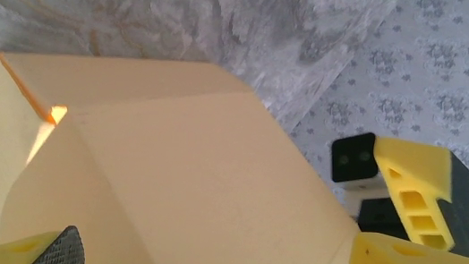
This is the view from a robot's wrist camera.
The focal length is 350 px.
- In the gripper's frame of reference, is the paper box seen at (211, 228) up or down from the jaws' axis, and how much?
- Down: 0.9 inches.
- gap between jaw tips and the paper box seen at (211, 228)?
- About 1.5 inches.
